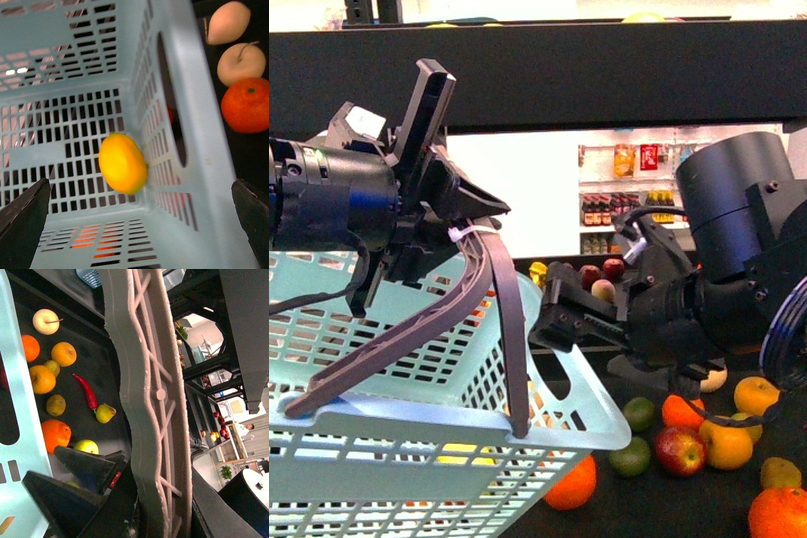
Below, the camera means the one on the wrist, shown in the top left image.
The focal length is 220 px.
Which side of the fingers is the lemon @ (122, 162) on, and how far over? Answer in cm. Left 0.7 cm
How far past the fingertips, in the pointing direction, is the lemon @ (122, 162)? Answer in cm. Approx. 15.3 cm
